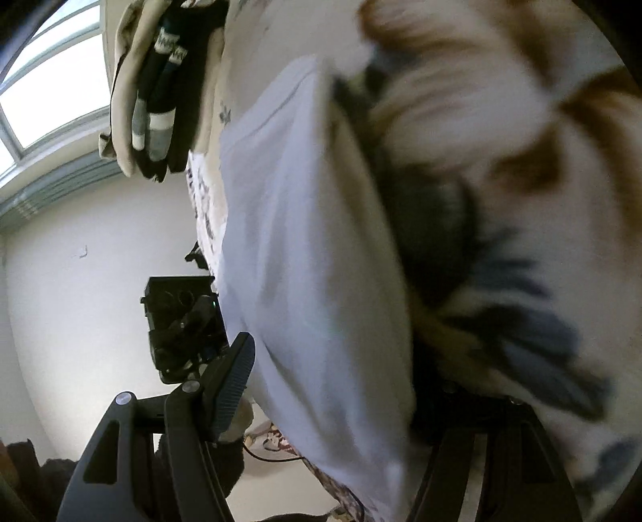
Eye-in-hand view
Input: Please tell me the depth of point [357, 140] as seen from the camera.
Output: ~8.2 centimetres.
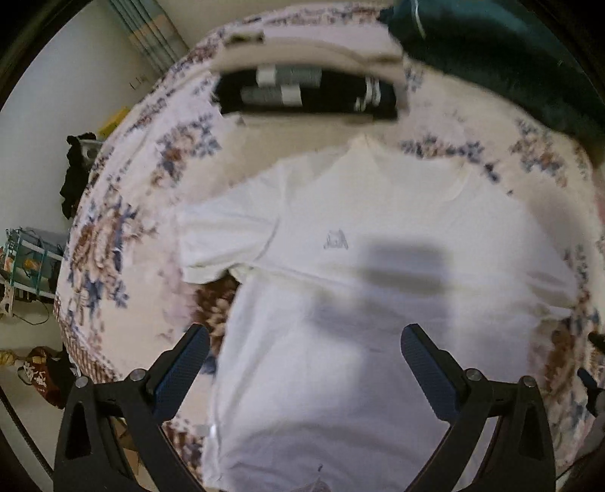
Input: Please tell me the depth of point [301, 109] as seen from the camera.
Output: ~35.5 centimetres.
